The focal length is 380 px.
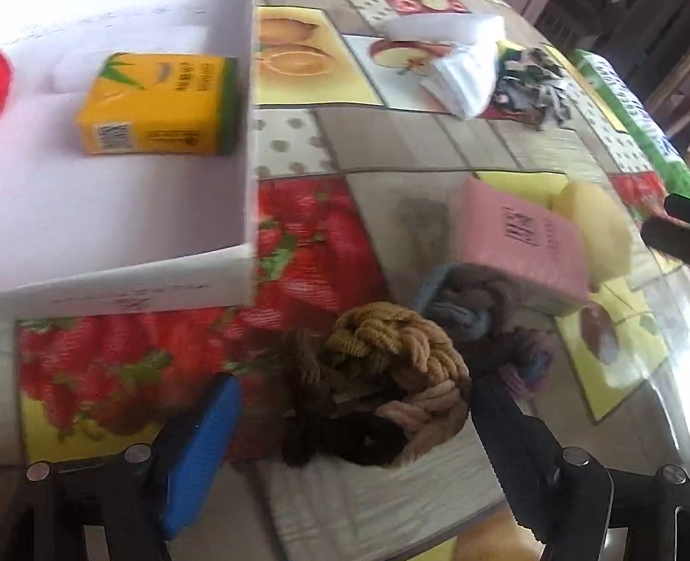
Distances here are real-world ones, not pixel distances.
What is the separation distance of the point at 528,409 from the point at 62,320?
198 millimetres

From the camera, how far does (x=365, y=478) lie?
11.8 centimetres

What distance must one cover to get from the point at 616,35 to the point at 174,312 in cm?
198.5

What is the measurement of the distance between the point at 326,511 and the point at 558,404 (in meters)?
0.12

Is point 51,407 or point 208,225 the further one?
point 208,225

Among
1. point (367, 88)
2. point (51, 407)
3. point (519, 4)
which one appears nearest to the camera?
point (51, 407)

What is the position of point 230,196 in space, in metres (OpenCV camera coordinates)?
(-0.048, -0.035, 0.151)

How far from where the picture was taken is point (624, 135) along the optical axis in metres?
0.32

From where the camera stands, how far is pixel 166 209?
14.3cm

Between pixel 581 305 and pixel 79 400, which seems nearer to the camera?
pixel 79 400

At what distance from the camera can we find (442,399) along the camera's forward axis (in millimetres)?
110

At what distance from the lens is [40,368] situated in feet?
0.34

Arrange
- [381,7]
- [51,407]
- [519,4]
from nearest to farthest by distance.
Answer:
[51,407] < [381,7] < [519,4]

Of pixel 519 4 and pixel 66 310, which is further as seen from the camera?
pixel 519 4

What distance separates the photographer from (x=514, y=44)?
0.841 ft

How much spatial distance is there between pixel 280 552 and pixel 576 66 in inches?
33.32

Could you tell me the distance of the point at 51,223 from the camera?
0.13m

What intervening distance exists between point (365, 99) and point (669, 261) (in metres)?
0.30

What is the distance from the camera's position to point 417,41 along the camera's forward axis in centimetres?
27.9

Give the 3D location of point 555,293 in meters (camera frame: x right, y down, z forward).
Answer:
(0.095, 0.005, 0.150)

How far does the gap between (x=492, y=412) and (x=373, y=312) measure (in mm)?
51

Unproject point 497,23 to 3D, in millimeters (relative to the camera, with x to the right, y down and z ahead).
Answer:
(122, -210, 235)

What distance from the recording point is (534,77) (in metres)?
0.24
